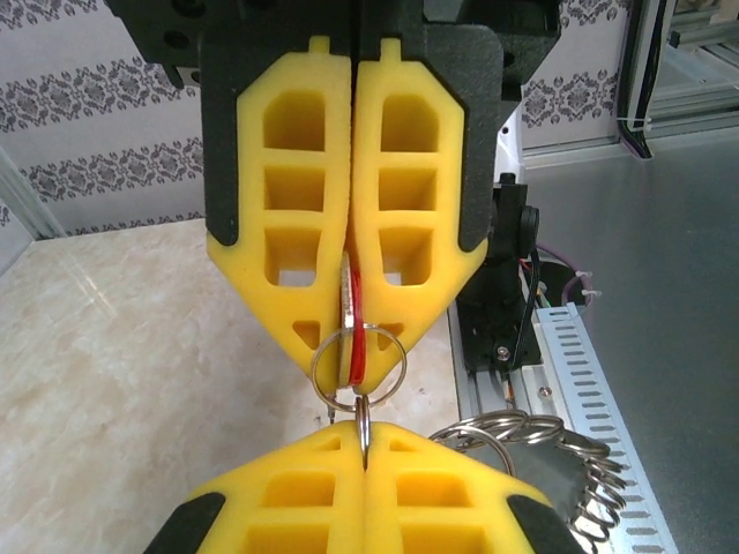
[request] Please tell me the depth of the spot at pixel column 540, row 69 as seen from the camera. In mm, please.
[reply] 631 mm.
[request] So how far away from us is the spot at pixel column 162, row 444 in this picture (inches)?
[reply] 17.1 in.
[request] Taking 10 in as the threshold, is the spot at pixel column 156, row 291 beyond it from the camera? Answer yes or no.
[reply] Yes.
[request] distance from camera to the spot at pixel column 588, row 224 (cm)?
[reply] 55.6 cm.
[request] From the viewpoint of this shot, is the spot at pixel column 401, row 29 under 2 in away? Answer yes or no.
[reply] No.
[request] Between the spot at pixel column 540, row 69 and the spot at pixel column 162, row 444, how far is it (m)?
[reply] 0.664 m.
